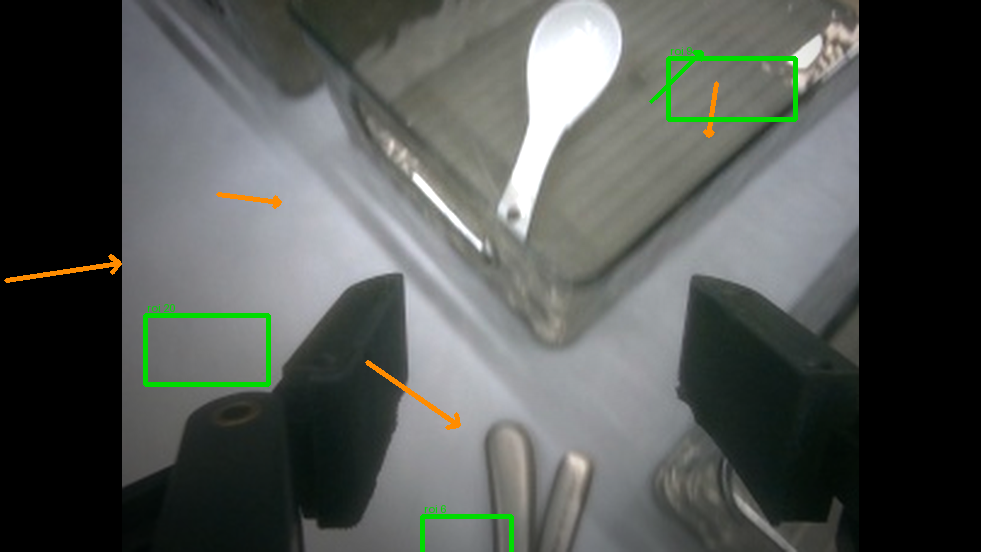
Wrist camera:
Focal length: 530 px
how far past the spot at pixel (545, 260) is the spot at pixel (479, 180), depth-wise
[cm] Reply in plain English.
By about 9.7 cm.

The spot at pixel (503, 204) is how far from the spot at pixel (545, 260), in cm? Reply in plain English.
That's roughly 8.1 cm.

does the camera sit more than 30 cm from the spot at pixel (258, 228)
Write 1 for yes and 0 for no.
0

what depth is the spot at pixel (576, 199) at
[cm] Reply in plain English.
It's roughly 24.0 cm from the lens.

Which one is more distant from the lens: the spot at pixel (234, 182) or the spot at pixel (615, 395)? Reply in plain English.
The spot at pixel (234, 182) is the more distant one.

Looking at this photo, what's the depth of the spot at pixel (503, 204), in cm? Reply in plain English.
22.4 cm, roughly.

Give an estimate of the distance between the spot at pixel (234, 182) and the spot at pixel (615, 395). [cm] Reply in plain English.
About 19.9 cm.

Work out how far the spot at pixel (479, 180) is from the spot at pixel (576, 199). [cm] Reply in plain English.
Estimated: 4.6 cm.

